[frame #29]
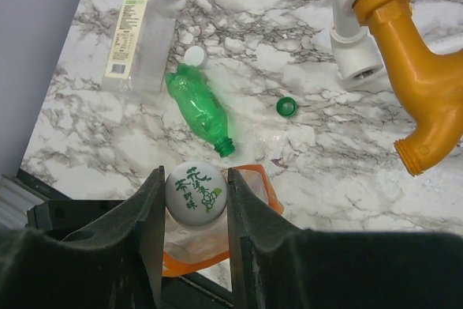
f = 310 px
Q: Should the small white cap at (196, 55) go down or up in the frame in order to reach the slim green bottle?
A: Down
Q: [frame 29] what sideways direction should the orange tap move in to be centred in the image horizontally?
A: Left
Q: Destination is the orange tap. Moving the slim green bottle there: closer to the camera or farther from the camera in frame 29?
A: Closer
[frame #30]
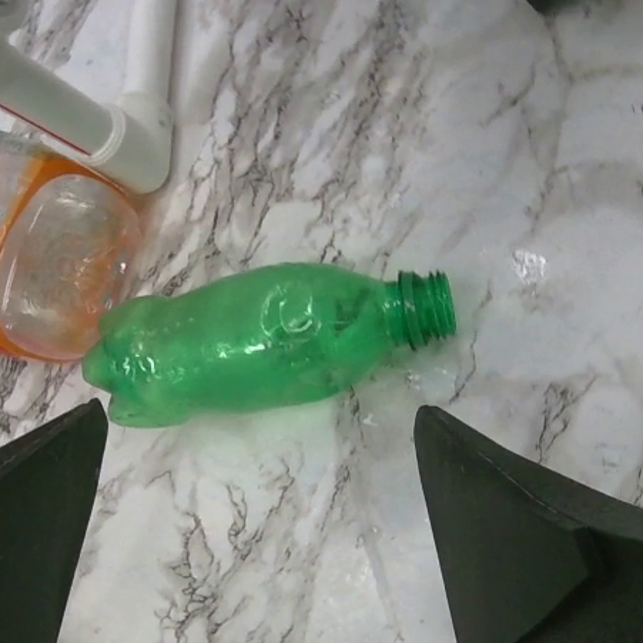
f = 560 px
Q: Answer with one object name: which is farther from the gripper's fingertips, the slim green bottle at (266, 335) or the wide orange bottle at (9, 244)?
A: The wide orange bottle
